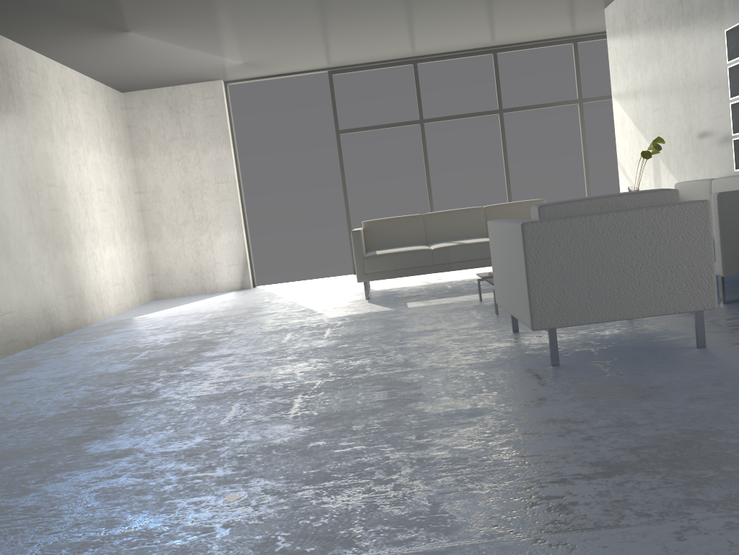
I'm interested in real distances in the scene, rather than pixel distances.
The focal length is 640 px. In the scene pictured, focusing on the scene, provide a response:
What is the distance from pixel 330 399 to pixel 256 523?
3.26ft

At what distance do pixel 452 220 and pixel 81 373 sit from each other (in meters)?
3.45

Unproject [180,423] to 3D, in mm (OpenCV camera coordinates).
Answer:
(-726, 560, 2451)

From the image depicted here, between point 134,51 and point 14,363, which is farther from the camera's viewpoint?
point 134,51

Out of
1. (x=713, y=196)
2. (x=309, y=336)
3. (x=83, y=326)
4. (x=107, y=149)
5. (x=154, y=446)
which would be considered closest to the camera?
(x=154, y=446)

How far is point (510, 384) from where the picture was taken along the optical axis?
2.43 m

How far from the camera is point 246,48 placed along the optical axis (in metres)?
6.38

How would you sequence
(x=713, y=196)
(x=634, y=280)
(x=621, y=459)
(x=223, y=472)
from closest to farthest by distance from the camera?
(x=621, y=459) < (x=223, y=472) < (x=634, y=280) < (x=713, y=196)

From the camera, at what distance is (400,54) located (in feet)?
24.4

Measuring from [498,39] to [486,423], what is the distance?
6243 mm

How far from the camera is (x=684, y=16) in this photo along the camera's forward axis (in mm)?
5024

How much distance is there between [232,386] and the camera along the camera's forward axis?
9.63 feet

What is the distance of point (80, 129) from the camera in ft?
20.9

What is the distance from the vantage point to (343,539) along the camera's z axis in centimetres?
141

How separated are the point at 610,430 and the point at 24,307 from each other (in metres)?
4.66

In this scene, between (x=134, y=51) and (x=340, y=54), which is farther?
(x=340, y=54)

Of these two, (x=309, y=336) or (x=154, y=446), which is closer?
(x=154, y=446)

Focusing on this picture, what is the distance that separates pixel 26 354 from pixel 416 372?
3.36 metres

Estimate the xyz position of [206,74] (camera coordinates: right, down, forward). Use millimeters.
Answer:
(-1834, -2289, 7211)

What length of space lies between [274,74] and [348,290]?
3.00 metres

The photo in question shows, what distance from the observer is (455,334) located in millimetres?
3494

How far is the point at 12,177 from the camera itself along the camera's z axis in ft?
16.6

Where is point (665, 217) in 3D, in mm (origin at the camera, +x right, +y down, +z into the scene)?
(1167, -235, 2522)
